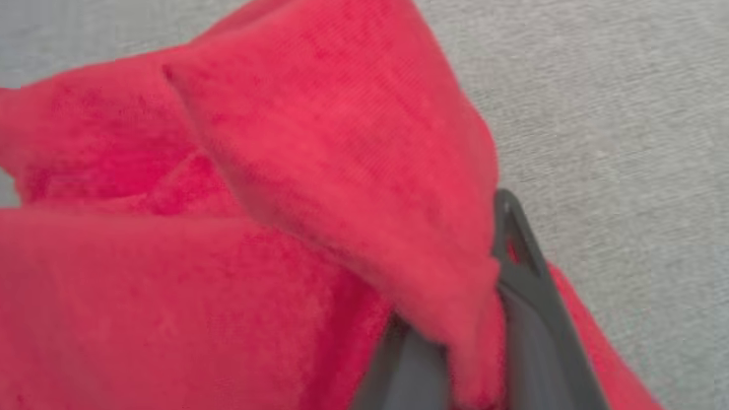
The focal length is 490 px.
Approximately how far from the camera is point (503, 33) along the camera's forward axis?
191 millimetres

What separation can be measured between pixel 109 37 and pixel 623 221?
0.715ft

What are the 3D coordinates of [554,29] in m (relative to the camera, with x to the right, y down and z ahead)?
(0.080, -0.075, 0.190)

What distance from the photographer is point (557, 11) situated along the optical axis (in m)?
0.191

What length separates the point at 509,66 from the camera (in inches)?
7.43

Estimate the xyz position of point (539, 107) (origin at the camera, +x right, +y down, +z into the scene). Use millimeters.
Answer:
(71, -39, 187)

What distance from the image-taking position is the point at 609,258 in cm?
17.6

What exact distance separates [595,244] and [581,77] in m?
0.070

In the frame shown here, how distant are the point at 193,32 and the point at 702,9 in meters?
0.219

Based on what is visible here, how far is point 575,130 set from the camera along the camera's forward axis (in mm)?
185

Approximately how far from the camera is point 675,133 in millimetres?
180

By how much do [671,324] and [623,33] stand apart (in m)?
0.122

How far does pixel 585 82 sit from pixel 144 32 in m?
0.182

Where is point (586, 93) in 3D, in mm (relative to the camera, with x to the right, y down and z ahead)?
(92, -46, 187)

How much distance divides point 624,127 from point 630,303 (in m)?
0.071

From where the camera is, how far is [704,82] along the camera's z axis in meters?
0.180

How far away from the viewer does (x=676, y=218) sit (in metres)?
0.175

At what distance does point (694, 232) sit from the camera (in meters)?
0.173
